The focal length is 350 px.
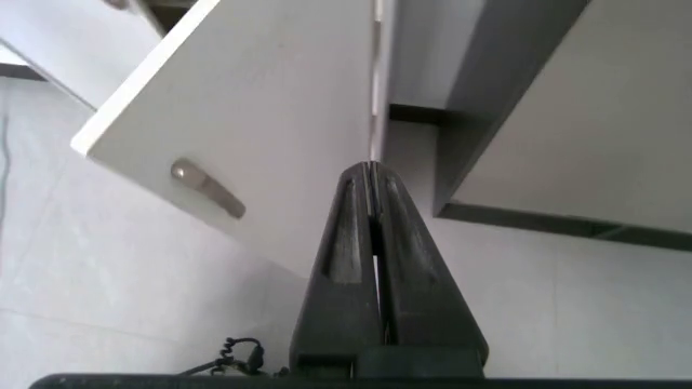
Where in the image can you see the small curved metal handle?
(205, 186)

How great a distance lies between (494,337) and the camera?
0.968 meters
